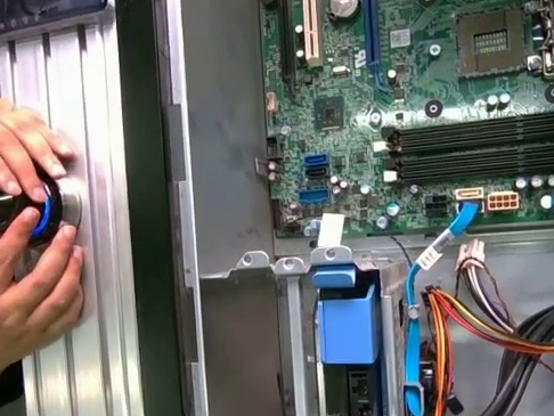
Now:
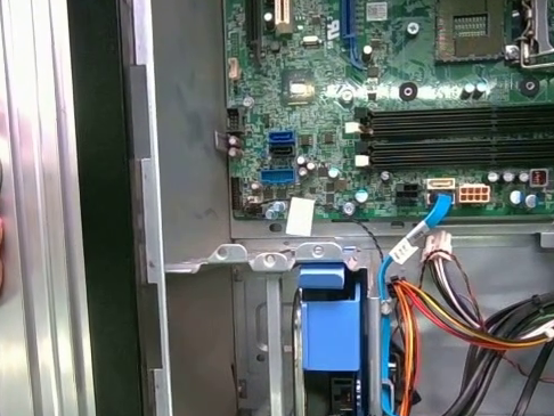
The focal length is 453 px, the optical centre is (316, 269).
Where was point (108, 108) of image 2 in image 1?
[150, 141]
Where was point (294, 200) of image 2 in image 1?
[325, 214]
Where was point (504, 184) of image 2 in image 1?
[534, 190]
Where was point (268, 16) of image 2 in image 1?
[300, 53]
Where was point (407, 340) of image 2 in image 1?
[439, 345]
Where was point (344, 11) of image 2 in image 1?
[369, 41]
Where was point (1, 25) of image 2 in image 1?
[82, 84]
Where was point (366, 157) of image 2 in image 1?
[394, 173]
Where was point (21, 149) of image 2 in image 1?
[96, 187]
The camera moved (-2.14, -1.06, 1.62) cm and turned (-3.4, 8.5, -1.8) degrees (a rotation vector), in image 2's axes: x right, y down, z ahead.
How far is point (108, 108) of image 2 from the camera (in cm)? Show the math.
Match in image 1: (150, 141)
Lens distortion: small
Corrected for the turn = (150, 141) rotated by (3.4, -8.5, 1.8) degrees = (69, 94)
Shift in x = 69 - 108 = -39 px
Pixels from centre = 69 - 316 = -247 px
Depth = (focal length * move right - pixels from centre * move ahead) / shift = (453 * (-2.14) - (-247) * 1.62) / (-39) = (-969.42 - (-400.14)) / (-39) = -569.28 / (-39) = 14.6 cm
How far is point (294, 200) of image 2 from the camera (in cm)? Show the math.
Match in image 1: (325, 214)
Lens distortion: small
Corrected for the turn = (325, 214) rotated by (3.4, -8.5, 1.8) degrees = (259, 185)
Shift in x = 259 - 294 = -35 px
Pixels from centre = 259 - 316 = -57 px
Depth = (focal length * move right - pixels from centre * move ahead) / shift = (453 * (-2.14) - (-57) * 1.62) / (-35) = (-969.42 - (-92.34)) / (-35) = -877.08 / (-35) = 25.1 cm
